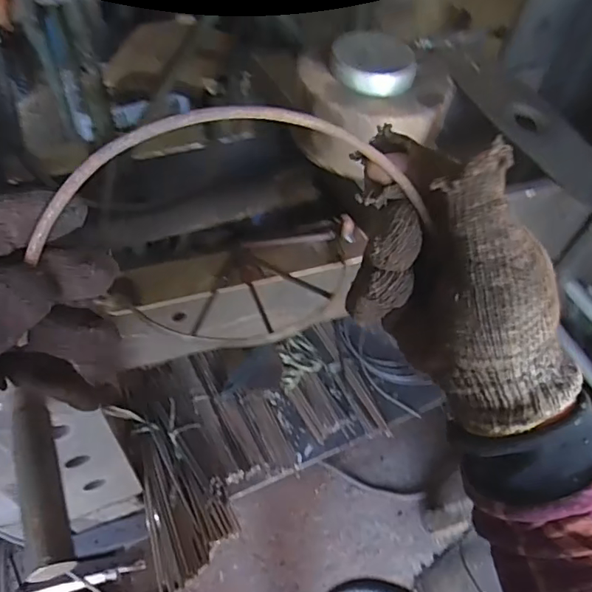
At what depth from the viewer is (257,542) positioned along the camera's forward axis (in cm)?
126.2

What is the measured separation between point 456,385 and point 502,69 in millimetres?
677

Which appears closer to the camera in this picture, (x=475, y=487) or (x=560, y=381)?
(x=560, y=381)

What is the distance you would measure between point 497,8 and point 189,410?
3.628 feet

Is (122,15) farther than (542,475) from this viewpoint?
Yes

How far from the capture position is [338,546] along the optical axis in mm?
1288

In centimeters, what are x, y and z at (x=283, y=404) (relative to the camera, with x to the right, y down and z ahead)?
(-2.7, 22.2, 104.9)

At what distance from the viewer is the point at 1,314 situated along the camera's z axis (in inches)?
7.94

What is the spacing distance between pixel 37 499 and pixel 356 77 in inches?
18.79

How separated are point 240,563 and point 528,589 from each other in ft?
3.554

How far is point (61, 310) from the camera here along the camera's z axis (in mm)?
229

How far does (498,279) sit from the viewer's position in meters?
0.229

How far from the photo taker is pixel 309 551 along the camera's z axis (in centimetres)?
131.0

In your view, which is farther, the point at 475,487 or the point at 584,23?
the point at 584,23

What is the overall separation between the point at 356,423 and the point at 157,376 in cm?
41.8

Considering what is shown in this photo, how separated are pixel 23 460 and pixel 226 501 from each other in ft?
1.744

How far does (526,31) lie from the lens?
766mm

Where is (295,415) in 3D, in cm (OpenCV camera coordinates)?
(-0.1, 24.3, 104.1)

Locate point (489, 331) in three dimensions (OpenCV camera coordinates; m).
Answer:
(0.090, 0.017, 0.237)

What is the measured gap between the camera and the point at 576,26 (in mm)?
760

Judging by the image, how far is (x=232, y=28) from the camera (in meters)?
2.003

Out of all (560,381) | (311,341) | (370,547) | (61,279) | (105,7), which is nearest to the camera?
(61,279)

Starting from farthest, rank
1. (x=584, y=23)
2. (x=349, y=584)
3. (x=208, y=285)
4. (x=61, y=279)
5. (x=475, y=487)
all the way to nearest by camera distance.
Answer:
(x=349, y=584) > (x=584, y=23) > (x=208, y=285) > (x=475, y=487) > (x=61, y=279)
